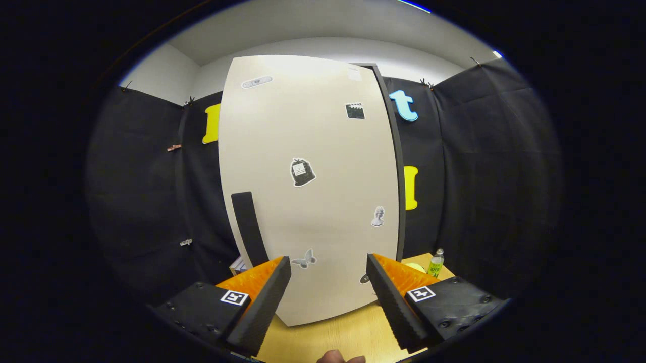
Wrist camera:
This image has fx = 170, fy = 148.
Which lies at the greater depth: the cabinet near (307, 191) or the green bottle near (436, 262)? The green bottle.
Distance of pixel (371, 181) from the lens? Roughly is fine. 319 mm.
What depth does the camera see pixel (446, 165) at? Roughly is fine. 888 mm.
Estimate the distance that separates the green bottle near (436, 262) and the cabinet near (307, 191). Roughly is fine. 606 mm.
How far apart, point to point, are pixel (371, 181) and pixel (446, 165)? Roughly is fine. 927 mm.
